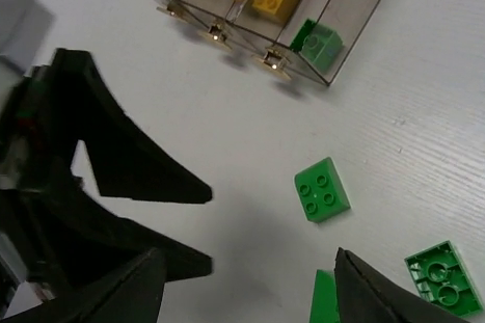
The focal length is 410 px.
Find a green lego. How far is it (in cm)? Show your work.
Location: (323, 197)
Edges: (310, 166), (330, 216)
Apparent size = √((330 - 310)² + (216 - 166)²) = 54 px
True size ≈ 4.4 cm
Depth = focal length · true size / apparent size = 410 · 4.4 / 54 = 33.4 cm
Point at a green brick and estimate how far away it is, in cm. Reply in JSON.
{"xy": [325, 319], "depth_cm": 29.0}
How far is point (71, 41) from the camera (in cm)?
59.4
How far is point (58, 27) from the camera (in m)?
0.62
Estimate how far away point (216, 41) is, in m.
0.38
